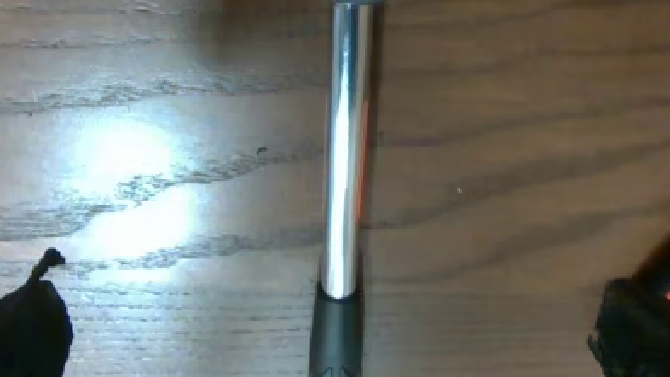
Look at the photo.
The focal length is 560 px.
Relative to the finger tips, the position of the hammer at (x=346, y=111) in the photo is higher.
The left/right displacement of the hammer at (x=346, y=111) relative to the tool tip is 0.2 inches to the right.
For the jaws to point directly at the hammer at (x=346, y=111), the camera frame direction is up.
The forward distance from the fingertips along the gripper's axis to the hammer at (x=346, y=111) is 2.0 inches.
